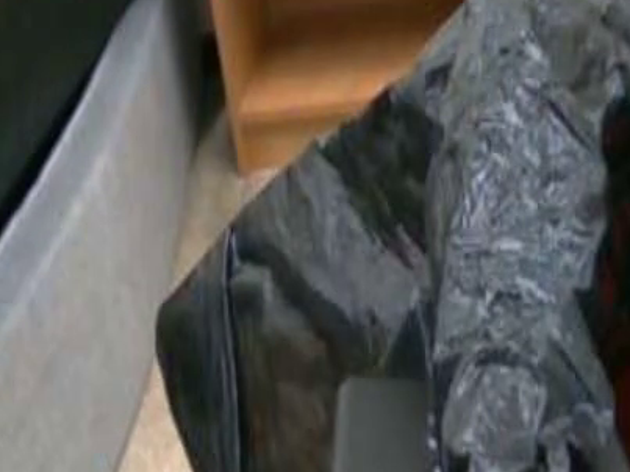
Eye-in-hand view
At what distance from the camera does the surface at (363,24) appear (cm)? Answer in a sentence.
From where the picture was taken, the surface at (363,24) is about 121.8 cm away.

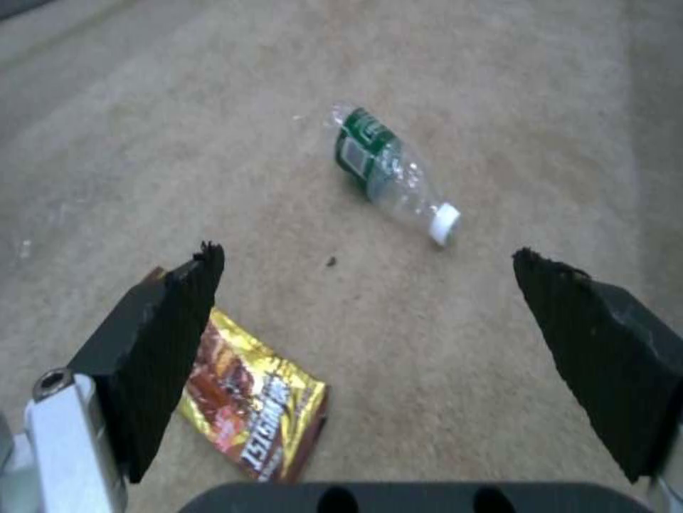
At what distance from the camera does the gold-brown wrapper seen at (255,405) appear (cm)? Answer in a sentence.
From where the picture was taken, the gold-brown wrapper seen at (255,405) is about 27.6 cm away.

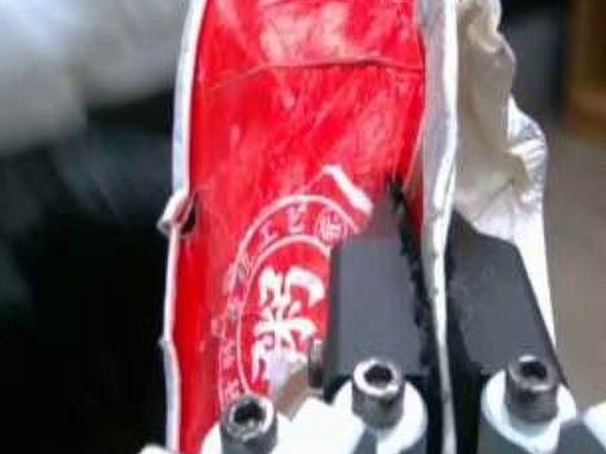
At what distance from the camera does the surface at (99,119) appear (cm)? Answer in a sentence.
From where the picture was taken, the surface at (99,119) is about 88.4 cm away.

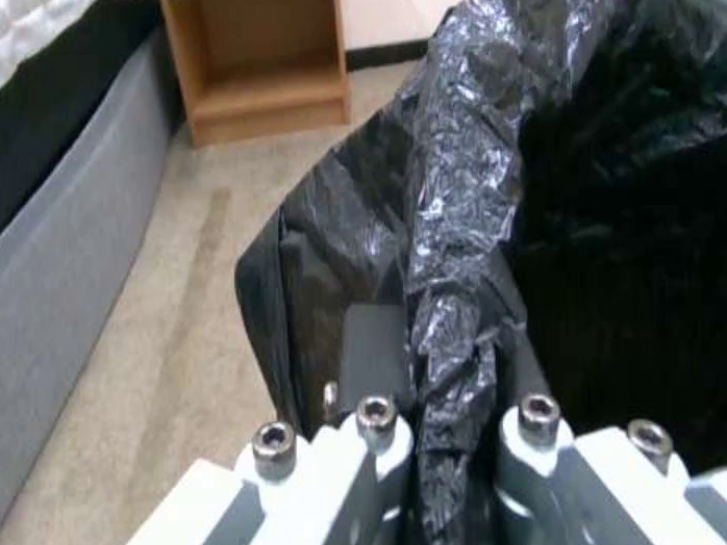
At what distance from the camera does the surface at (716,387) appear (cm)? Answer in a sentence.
From where the picture was taken, the surface at (716,387) is about 21.2 cm away.

